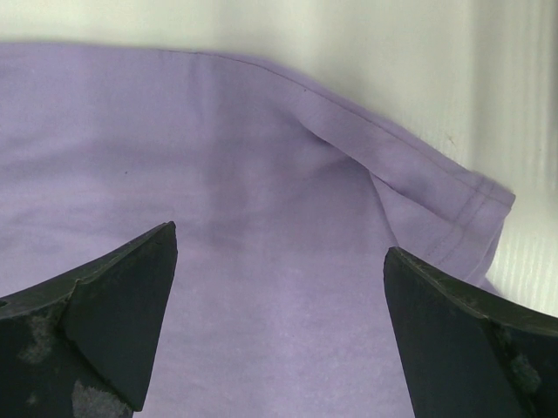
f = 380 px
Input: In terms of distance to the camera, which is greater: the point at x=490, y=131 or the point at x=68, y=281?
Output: The point at x=490, y=131, I'd say.
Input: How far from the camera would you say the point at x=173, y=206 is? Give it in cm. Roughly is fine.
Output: Approximately 23 cm.
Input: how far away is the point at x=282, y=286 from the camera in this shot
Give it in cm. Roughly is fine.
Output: 23 cm or so.
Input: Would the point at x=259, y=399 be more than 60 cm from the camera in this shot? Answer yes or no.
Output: no
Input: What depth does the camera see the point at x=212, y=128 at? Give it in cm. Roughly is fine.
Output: About 22 cm.
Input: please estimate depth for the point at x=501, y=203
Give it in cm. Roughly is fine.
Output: About 21 cm from the camera.
